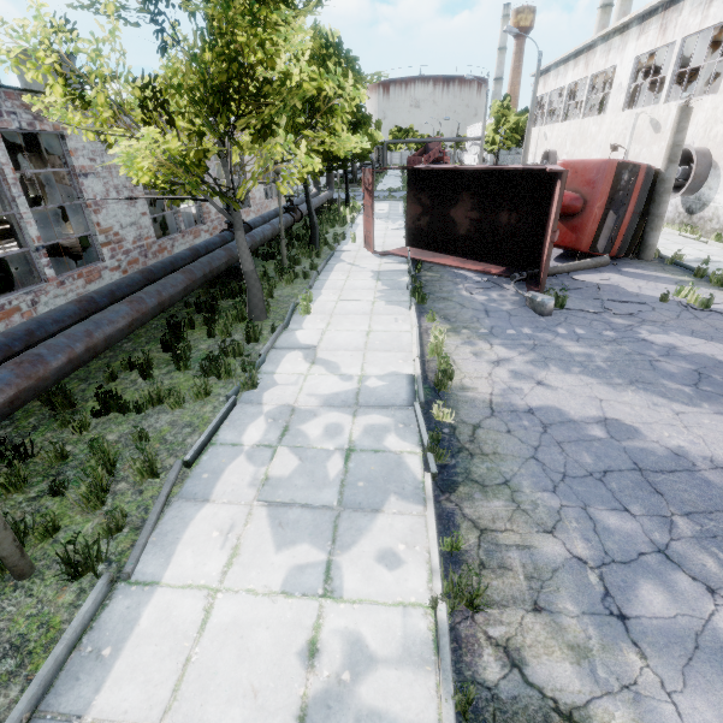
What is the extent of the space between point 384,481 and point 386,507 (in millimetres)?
383

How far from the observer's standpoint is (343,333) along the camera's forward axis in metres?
8.70

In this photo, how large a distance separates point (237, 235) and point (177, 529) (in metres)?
6.43

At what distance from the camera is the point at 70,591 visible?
12.1 feet

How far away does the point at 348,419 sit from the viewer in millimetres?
5925

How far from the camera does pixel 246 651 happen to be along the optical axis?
3211mm

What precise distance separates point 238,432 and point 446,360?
12.7 feet

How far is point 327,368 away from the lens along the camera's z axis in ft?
24.0

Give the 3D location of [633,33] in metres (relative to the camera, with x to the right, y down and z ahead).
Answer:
(15.45, -18.70, 21.67)

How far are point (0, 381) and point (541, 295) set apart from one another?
10.2m

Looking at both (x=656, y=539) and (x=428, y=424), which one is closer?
(x=656, y=539)

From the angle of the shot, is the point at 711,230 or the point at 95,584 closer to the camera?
the point at 95,584

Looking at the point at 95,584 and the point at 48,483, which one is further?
the point at 48,483

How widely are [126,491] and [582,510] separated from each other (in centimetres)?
538

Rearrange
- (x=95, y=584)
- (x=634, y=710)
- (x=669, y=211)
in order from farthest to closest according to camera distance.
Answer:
(x=669, y=211), (x=95, y=584), (x=634, y=710)

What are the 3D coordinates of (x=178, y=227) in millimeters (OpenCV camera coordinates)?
(-6902, -5052, 14342)

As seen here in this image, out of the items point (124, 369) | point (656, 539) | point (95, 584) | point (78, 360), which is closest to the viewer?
point (95, 584)

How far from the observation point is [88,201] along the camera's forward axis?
9.97 m

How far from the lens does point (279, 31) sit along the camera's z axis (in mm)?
7029

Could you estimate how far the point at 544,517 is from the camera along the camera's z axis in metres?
4.29

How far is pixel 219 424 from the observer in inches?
228

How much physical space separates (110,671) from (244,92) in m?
7.32

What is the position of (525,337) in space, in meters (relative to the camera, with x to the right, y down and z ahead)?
(3.52, -0.53, 8.32)
